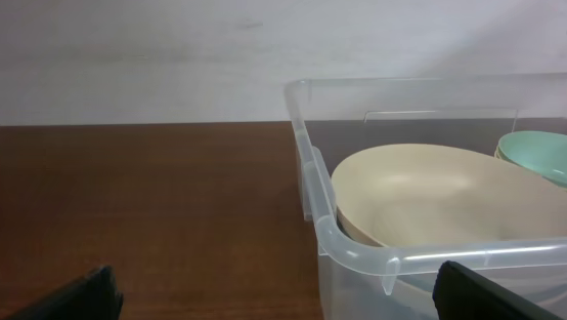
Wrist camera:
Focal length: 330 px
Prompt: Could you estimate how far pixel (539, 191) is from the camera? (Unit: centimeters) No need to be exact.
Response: 30 cm

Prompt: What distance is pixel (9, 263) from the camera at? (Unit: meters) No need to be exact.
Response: 0.32 m

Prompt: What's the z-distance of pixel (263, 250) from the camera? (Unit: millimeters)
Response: 337 mm

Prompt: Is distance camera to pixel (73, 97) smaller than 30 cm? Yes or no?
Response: no

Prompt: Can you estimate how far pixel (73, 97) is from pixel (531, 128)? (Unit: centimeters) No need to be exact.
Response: 73 cm

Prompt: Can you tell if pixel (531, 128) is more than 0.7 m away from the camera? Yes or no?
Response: no

